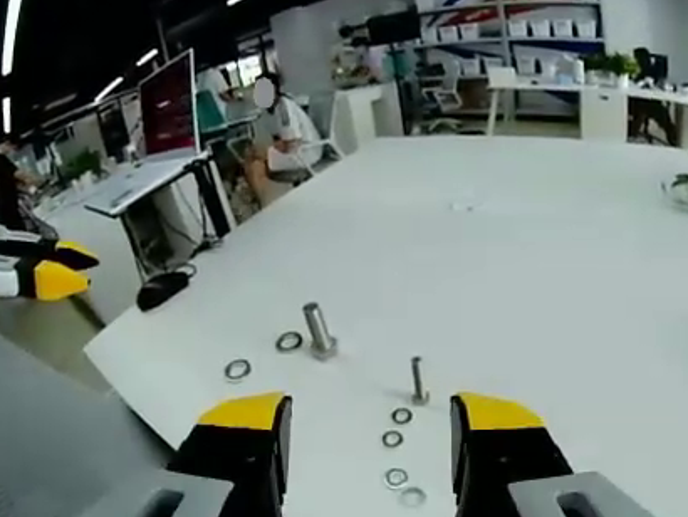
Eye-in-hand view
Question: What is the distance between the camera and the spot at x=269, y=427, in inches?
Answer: Looks like 3.3 in.

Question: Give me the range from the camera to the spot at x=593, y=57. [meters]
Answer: About 2.208 m from the camera.

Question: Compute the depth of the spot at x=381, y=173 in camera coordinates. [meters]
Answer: The spot at x=381, y=173 sits about 0.919 m away.

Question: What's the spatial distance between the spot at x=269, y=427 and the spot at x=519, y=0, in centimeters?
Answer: 562.1 cm or so.

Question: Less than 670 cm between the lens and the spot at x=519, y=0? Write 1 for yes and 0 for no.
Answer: 1

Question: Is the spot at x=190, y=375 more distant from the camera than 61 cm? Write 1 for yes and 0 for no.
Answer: 0

